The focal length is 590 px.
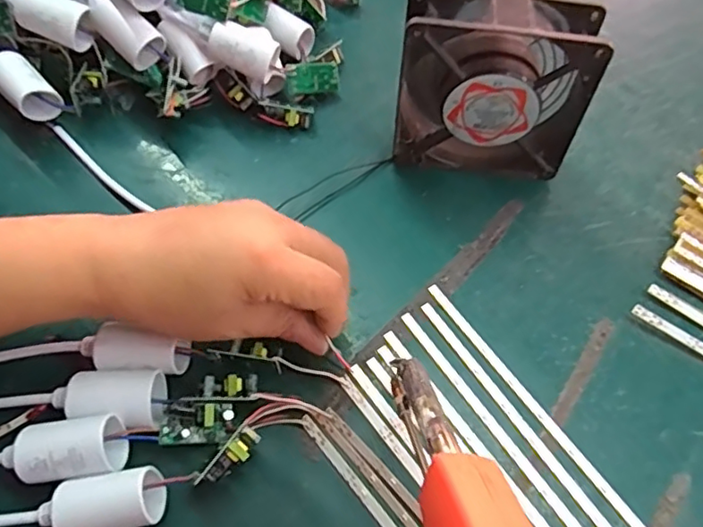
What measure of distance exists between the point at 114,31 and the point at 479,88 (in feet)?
0.818

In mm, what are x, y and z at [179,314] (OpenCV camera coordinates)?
(-81, 25, 290)

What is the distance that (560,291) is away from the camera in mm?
371

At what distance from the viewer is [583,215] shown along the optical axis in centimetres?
40.3

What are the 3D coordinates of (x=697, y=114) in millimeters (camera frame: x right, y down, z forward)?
(283, -121, 460)

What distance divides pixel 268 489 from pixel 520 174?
270 millimetres

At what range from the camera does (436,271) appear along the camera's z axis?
0.376 m

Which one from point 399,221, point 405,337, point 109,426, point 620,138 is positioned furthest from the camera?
point 620,138

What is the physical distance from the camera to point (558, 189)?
0.415 meters

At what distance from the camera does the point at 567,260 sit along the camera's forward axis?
385 millimetres

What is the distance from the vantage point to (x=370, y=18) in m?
0.520

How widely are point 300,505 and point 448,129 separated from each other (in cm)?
24.9

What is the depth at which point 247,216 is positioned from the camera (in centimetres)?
29.1

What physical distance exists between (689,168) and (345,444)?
33.2 centimetres

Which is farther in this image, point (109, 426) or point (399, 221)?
point (399, 221)

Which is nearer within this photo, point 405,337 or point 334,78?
point 405,337

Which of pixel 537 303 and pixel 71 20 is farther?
pixel 71 20

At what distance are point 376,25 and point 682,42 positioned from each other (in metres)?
0.272

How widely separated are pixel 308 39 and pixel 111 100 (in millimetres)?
151

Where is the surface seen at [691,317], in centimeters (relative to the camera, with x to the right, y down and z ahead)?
(21.9, 3.5, 35.8)

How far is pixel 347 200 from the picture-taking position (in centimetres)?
40.5

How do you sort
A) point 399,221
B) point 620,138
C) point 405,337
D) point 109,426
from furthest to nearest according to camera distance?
point 620,138 > point 399,221 > point 405,337 > point 109,426

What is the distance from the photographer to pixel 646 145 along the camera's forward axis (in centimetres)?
44.5
